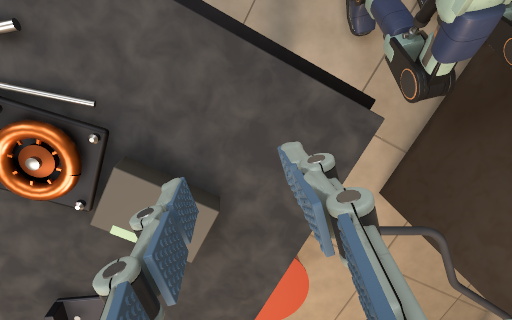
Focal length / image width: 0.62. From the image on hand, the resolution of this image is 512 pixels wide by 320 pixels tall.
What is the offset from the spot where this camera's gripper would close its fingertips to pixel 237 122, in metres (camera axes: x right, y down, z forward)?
(-0.018, -0.075, 0.315)

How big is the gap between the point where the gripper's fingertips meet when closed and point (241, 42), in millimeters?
332

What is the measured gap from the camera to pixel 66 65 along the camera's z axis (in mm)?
440

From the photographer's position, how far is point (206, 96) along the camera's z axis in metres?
0.47

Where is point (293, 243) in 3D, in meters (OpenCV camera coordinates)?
(0.065, 0.145, 0.563)

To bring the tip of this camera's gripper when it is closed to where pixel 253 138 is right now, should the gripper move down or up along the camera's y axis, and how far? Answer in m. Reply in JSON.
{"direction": "up", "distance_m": 0.051}

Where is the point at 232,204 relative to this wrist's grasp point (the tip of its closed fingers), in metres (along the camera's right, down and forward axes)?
(-0.029, 0.054, 0.360)

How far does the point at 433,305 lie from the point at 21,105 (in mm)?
1840

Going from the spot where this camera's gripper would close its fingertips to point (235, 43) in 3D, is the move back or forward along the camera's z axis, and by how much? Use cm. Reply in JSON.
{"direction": "forward", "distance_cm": 27.8}

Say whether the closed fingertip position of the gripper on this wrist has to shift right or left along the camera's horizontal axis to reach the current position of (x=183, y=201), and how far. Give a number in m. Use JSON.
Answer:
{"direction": "left", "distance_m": 0.029}

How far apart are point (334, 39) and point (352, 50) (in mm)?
78

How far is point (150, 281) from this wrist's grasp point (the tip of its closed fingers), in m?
0.06

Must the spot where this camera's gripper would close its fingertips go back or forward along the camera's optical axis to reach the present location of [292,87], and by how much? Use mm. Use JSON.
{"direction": "forward", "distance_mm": 304}

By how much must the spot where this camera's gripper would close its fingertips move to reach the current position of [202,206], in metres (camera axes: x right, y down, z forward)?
(-0.068, 0.049, 0.301)

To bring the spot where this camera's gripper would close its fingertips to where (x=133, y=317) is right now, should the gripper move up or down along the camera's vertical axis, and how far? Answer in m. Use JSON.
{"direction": "down", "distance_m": 0.031}

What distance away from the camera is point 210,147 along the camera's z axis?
494mm

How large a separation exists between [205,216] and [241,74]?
213 millimetres

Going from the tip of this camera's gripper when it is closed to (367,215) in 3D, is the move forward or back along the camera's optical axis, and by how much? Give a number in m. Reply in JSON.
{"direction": "back", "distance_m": 0.064}

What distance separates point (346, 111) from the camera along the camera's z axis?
19.33 inches

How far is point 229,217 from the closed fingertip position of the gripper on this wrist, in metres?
0.38
